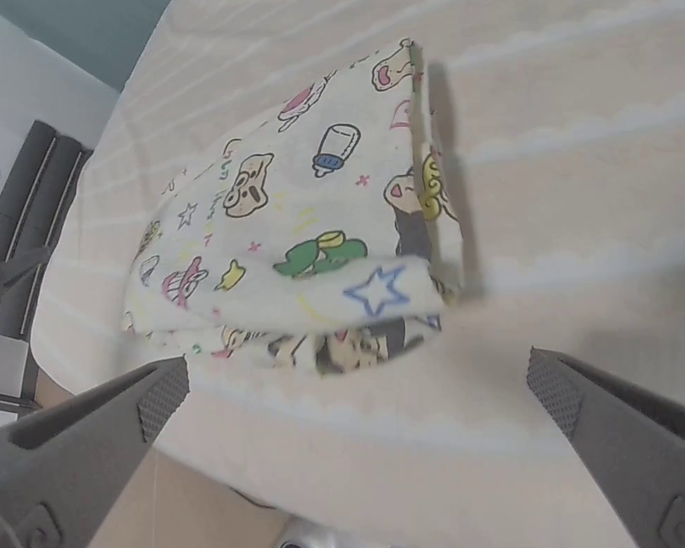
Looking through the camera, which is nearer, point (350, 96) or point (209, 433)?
point (350, 96)

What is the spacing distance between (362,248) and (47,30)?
8.213 ft

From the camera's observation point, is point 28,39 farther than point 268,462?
Yes

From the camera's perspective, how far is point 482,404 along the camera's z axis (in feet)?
0.55

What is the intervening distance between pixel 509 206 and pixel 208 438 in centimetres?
26.9

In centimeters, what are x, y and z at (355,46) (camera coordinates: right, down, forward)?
(1.2, -20.4, 28.6)

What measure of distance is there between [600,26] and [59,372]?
2.563 feet

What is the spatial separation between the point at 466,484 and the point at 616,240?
134 millimetres

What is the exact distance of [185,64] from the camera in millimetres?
550

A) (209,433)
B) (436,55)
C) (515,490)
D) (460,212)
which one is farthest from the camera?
(209,433)

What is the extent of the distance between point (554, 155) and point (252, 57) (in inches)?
15.24

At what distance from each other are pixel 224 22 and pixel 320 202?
1.703 ft

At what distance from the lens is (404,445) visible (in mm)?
186

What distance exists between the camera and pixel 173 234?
283mm

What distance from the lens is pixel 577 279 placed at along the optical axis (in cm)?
15.4

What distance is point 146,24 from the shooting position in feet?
4.94

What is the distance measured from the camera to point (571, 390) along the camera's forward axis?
0.270 ft

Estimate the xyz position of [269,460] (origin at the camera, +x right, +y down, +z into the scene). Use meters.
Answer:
(-0.047, 0.125, 0.236)

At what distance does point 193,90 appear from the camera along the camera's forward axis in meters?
0.48

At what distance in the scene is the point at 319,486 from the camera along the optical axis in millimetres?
212

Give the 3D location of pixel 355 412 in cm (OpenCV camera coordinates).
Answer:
(0.7, 7.9, 20.6)

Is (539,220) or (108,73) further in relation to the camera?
(108,73)

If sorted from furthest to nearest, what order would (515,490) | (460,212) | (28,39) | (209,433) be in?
(28,39) → (209,433) → (460,212) → (515,490)
